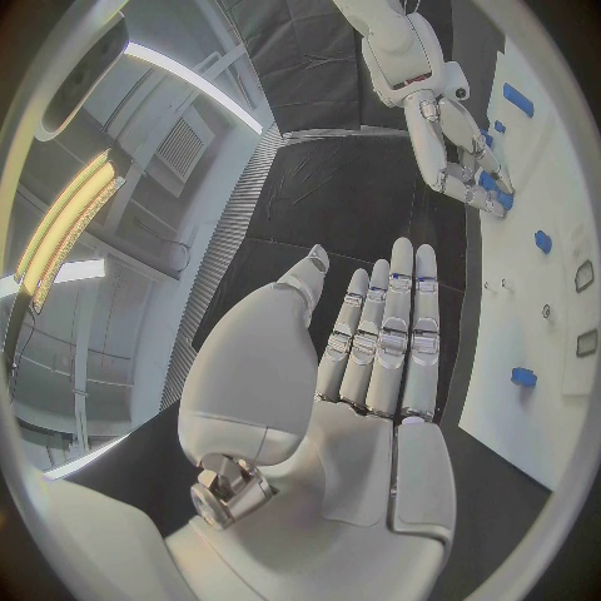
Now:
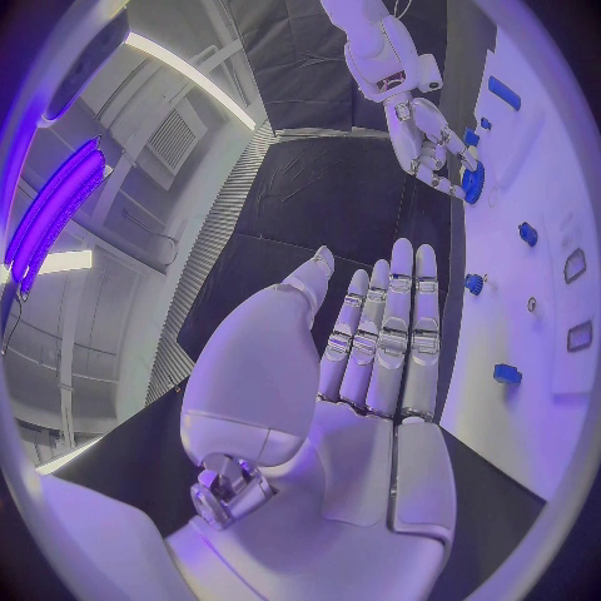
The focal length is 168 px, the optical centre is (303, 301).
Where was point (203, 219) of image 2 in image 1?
[214, 225]
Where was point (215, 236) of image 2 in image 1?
[227, 241]
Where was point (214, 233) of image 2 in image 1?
[226, 238]
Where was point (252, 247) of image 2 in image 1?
[264, 251]
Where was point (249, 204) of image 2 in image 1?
[260, 208]
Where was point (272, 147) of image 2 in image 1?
[280, 150]
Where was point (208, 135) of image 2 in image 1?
[216, 142]
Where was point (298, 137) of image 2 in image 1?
[307, 138]
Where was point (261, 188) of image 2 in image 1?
[271, 192]
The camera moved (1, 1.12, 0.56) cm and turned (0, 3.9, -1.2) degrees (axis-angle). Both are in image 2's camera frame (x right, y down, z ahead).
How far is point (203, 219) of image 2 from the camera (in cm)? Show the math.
Same point in image 1: (214, 225)
Lens distortion: too large to triangulate
Depth by eye ≈ 126.7 cm
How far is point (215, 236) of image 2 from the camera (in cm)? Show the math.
Same point in image 1: (227, 241)
Lens distortion: too large to triangulate
Depth by eye ≈ 111.1 cm
